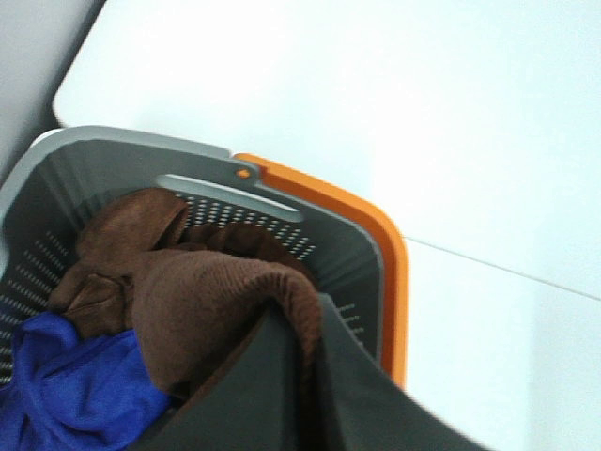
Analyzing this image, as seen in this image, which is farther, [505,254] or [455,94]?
[455,94]

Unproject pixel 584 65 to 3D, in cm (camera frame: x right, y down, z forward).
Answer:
(45.0, -22.0, 73.7)

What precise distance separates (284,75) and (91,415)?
417 millimetres

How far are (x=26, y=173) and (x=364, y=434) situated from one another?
27.6 cm

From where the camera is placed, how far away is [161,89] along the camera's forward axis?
20.81 inches

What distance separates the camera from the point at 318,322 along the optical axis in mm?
98

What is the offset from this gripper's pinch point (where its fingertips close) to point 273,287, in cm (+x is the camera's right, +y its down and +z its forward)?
(-0.6, -1.3, -1.6)

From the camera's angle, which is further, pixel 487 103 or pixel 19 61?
pixel 487 103

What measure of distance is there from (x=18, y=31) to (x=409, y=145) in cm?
43.6

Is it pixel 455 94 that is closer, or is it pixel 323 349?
pixel 323 349

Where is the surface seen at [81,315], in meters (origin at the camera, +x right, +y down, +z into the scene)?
(-0.170, 0.086, 0.365)

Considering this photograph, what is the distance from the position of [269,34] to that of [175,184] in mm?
313

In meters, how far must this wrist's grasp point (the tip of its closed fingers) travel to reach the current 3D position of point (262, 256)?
0.285

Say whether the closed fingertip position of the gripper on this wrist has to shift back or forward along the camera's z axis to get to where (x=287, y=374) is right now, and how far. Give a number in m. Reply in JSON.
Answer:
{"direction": "back", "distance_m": 0.040}

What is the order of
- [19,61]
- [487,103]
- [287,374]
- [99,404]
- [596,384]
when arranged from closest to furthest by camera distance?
1. [287,374]
2. [99,404]
3. [19,61]
4. [596,384]
5. [487,103]

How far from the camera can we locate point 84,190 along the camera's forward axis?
34.7 cm

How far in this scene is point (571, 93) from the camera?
0.708 metres

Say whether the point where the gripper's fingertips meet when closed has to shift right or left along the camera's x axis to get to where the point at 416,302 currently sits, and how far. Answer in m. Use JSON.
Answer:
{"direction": "right", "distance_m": 0.135}

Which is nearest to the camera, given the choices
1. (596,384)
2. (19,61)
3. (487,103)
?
(19,61)

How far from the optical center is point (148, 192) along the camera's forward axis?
35.7 centimetres

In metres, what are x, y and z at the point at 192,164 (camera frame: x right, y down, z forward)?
(-0.074, -0.028, 0.322)

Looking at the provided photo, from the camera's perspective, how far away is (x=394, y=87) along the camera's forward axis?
0.621 metres

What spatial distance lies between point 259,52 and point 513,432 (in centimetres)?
53.0

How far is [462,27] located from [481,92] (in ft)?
0.356

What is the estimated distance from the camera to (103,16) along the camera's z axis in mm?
536

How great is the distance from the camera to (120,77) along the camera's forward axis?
51.9cm

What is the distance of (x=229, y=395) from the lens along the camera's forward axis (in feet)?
0.240
